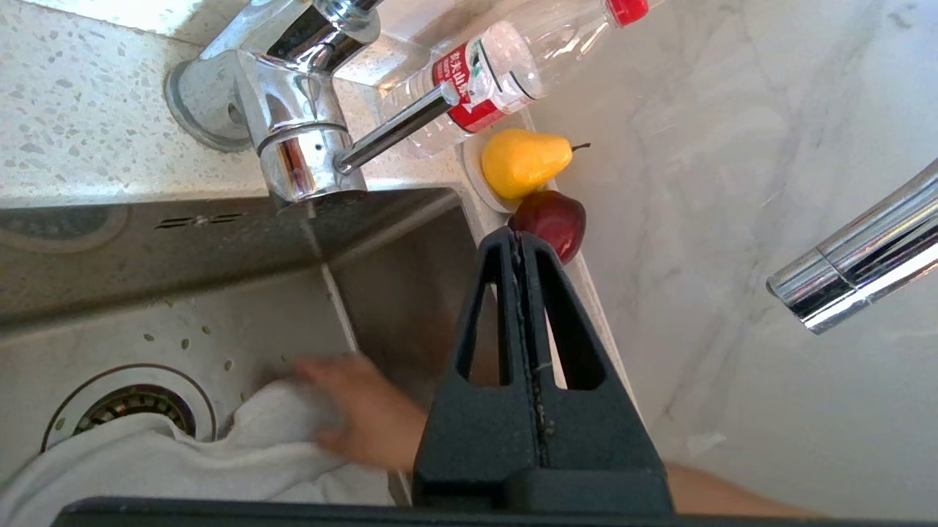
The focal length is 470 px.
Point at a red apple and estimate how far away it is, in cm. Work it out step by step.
Position in the image: (549, 220)
Edge pixels: (523, 200), (582, 240)
Span in the image = sqrt((582 - 523)**2 + (240 - 200)**2) = 71 px
Real span ~ 7.0 cm
Depth = focal length * real span / span in the image = 470 * 7.0 / 71 = 46.3 cm
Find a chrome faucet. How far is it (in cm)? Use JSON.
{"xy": [293, 124], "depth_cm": 20.7}
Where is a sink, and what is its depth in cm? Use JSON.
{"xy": [184, 307], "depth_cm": 42.4}
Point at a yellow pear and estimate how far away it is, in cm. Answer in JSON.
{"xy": [524, 161], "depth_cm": 45.5}
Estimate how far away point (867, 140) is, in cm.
39.2
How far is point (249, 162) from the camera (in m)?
0.267
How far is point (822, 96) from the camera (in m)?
0.402
